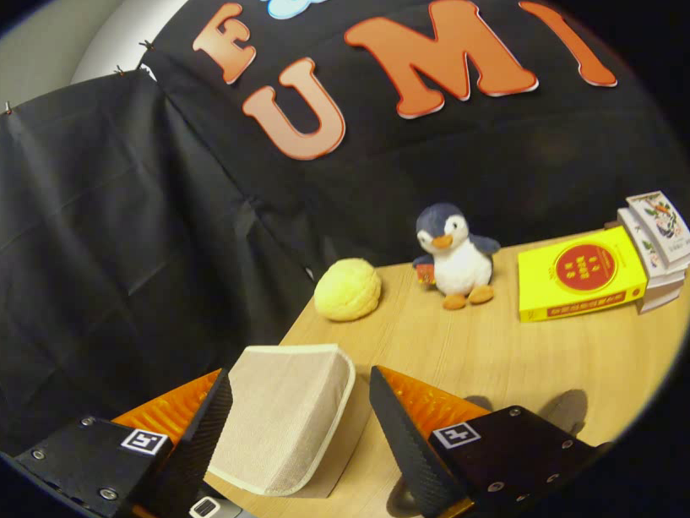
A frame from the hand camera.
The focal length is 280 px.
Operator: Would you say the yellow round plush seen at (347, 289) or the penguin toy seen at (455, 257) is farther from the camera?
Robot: the yellow round plush
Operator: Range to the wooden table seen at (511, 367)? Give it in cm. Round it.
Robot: 35 centimetres
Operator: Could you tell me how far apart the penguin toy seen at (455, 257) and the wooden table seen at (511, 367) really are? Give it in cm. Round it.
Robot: 24 centimetres
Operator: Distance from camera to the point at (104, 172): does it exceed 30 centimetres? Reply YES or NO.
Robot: YES
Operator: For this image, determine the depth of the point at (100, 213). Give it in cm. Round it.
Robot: 61 centimetres
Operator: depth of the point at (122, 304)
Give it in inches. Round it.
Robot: 25 inches
